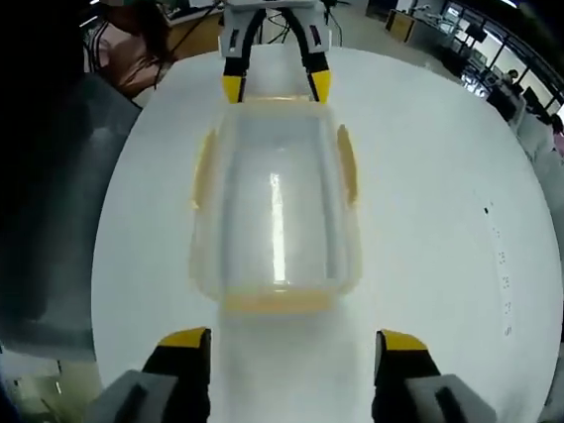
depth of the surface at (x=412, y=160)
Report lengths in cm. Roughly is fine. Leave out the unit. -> 25
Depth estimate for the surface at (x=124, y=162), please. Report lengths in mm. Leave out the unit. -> 253
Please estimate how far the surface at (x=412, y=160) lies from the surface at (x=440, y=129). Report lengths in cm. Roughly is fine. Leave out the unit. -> 15
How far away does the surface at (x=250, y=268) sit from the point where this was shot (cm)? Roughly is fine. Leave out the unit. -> 19
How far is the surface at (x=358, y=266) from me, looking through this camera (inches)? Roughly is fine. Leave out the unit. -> 8
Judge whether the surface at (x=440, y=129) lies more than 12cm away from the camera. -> Yes.
